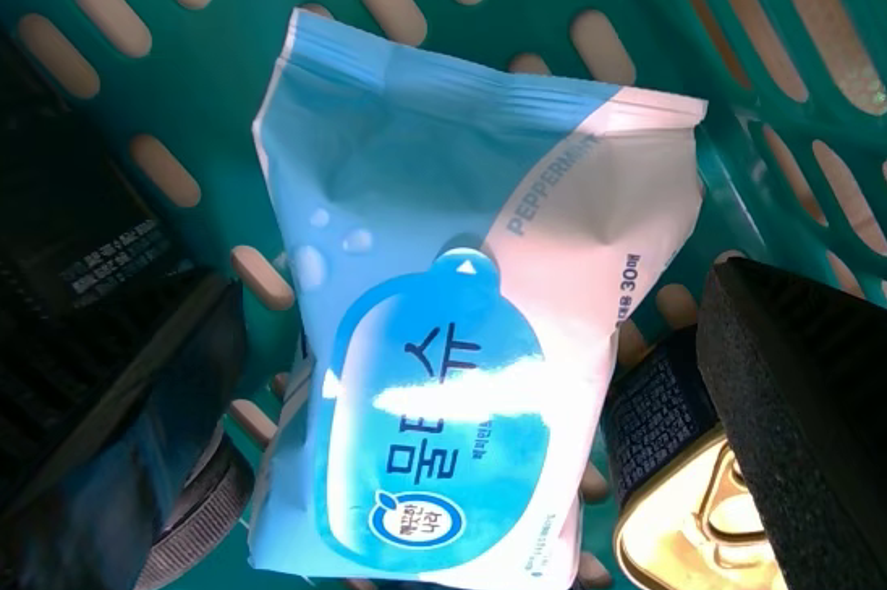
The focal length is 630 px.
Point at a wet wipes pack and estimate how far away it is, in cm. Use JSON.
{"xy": [432, 409], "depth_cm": 12.2}
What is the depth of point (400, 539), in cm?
13.8
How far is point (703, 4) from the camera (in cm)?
12.0
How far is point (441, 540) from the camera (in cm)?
13.8
